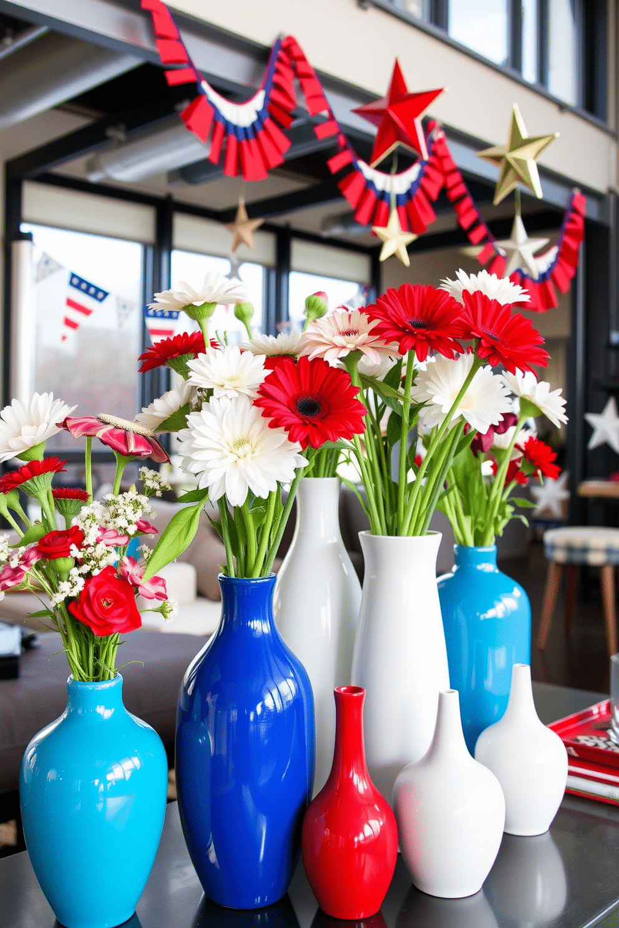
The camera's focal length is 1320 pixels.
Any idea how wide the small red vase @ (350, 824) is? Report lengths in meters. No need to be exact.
0.08 meters.
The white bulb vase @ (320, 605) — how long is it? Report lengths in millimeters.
290 millimeters.
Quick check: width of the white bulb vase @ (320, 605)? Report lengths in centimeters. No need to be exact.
8 centimeters.
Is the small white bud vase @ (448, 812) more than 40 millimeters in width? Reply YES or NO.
YES.
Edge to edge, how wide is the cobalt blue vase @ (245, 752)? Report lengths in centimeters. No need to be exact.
11 centimeters.
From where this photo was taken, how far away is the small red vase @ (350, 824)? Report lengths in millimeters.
1074 millimeters.
